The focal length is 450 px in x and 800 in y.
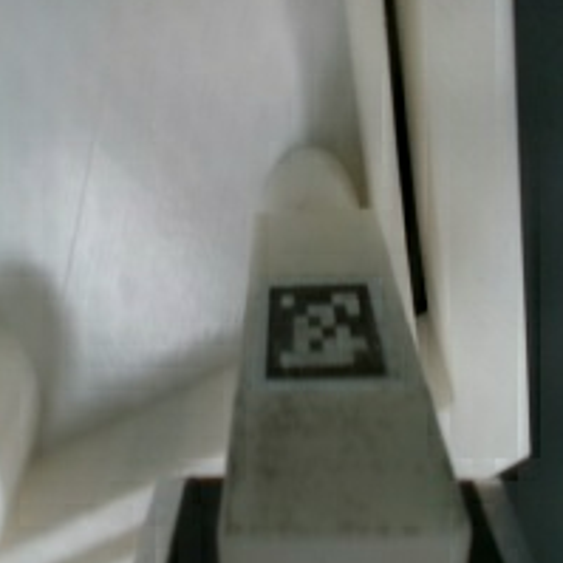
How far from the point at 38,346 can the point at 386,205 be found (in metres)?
0.118

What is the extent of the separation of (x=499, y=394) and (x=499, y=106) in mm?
48

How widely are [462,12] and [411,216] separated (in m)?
0.040

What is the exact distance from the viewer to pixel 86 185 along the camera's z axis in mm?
140

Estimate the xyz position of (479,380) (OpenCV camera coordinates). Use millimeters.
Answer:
(55, 16, 124)

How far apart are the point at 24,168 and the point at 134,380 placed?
0.051 metres

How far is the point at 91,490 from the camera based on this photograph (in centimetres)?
15.0

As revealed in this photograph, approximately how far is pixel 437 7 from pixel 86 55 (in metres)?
0.095

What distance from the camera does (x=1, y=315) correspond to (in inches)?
5.99

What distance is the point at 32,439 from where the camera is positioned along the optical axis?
15.8cm

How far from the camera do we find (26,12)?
12.7cm

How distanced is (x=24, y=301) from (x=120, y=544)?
0.055 m

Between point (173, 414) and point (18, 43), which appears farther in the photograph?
point (173, 414)

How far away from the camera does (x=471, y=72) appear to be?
101 millimetres

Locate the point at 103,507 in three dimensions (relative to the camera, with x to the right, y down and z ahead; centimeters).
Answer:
(-5.7, 4.1, 14.5)

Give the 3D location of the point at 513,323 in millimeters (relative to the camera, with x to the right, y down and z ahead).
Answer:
(62, 6, 119)

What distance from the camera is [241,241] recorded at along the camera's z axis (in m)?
0.143

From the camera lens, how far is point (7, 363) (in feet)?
0.485

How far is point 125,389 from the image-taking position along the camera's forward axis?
0.159 meters

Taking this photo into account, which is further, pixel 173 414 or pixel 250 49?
pixel 173 414
